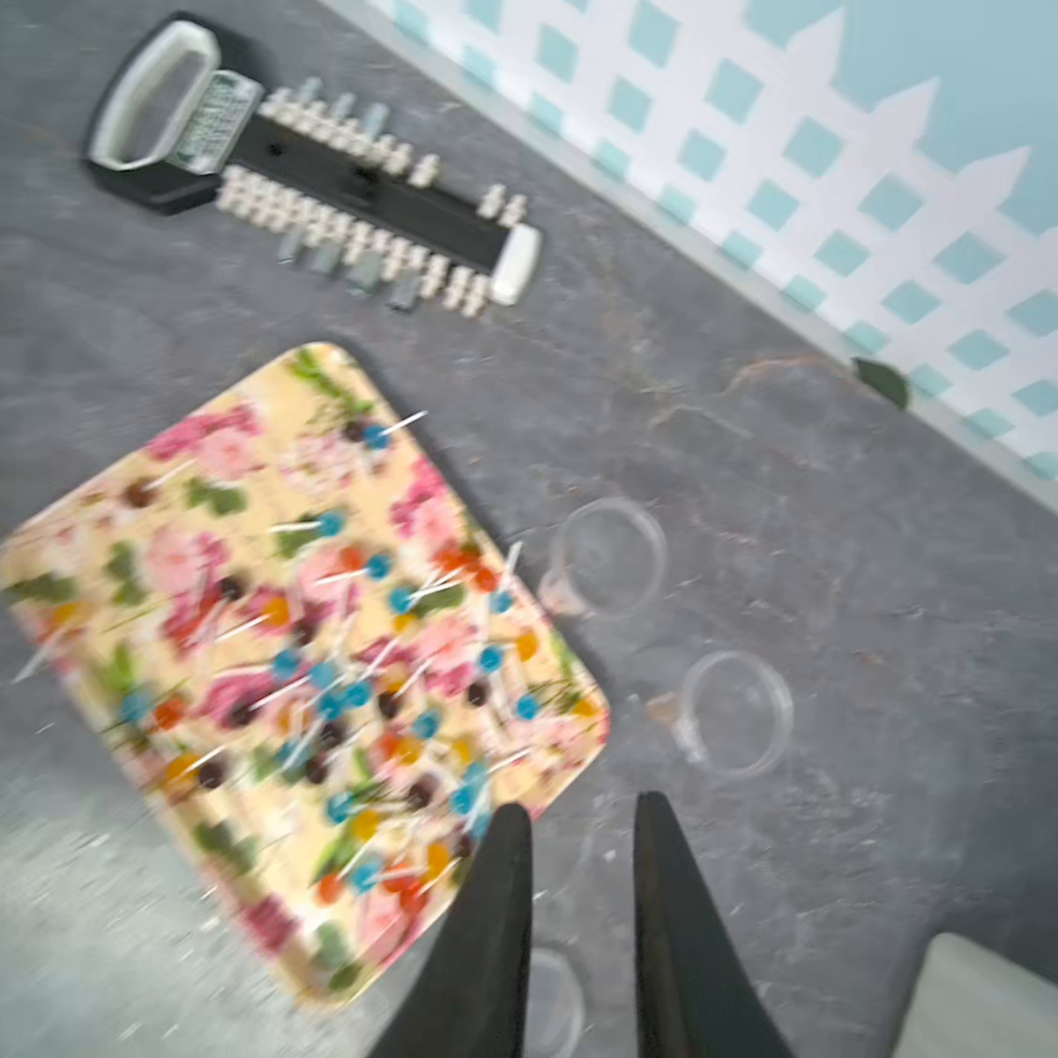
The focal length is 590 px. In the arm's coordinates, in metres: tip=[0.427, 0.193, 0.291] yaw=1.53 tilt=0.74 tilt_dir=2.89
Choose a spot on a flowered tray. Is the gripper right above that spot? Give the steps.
Flowered tray: at (291, 633)
Going straight down, the gripper lands at: (490, 723)
Error right in the image ≈ -0.117 m
Error up in the image ≈ 0.047 m
Image right, in the arm's axes = (cos(yaw), sin(yaw)) = (cos(1.53), sin(1.53)) = (0.041, 0.999)
Image up, in the arm's axes = (-sin(yaw), cos(yaw)) = (-0.999, 0.041)
Move = error right × image right + error up × image up = -0.117 × (0.041, 0.999) + 0.047 × (-0.999, 0.041) = (-0.052, -0.115) m
New position = tip + move = (0.427, 0.193) + (-0.052, -0.115) = (0.375, 0.078) m
Length of the move = √((-0.052)² + (-0.115)²) = 0.126 m
Lined up (within 0.02 m)? 0.126 ≥ 0.02, so no
